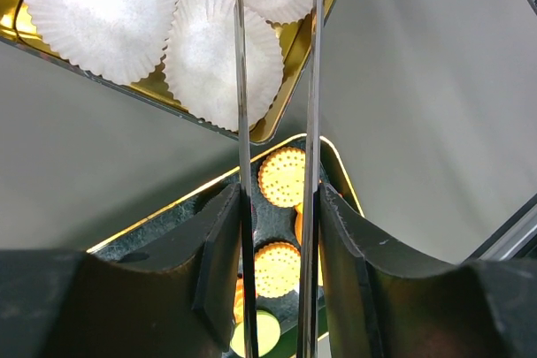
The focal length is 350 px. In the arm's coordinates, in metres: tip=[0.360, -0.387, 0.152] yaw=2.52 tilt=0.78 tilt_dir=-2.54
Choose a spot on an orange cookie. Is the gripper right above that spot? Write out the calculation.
Orange cookie: pixel (277, 260)
Where the gripper would land: (228, 149)
Gap right in the image ≈ 0.038 m
Gap up in the image ≈ -0.096 m
Image right, in the arm's axes = (cos(yaw), sin(yaw)) = (cos(2.52), sin(2.52)) = (-0.813, 0.582)
Image up, in the arm's axes = (-sin(yaw), cos(yaw)) = (-0.582, -0.813)
Move = gap right × image right + gap up × image up = 0.038 × (-0.813, 0.582) + (-0.096) × (-0.582, -0.813) = (0.025, 0.100) m
Goal = tip + move = (0.360, -0.387) + (0.025, 0.100) = (0.385, -0.287) m
Length of the move = √(0.025² + 0.100²) = 0.103 m
Lined up (within 0.02 m)? 0.103 ≥ 0.02, so no
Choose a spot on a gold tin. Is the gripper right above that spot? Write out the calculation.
Gold tin: pixel (10, 19)
Where the gripper would land: (228, 149)
Gap right in the image ≈ -0.127 m
Gap up in the image ≈ 0.085 m
Image right, in the arm's axes = (cos(yaw), sin(yaw)) = (cos(2.52), sin(2.52)) = (-0.813, 0.582)
Image up, in the arm's axes = (-sin(yaw), cos(yaw)) = (-0.582, -0.813)
Move = gap right × image right + gap up × image up = -0.127 × (-0.813, 0.582) + 0.085 × (-0.582, -0.813) = (0.054, -0.143) m
Goal = tip + move = (0.360, -0.387) + (0.054, -0.143) = (0.414, -0.530) m
Length of the move = √(0.054² + (-0.143)²) = 0.153 m
Lined up (within 0.02 m)? 0.153 ≥ 0.02, so no
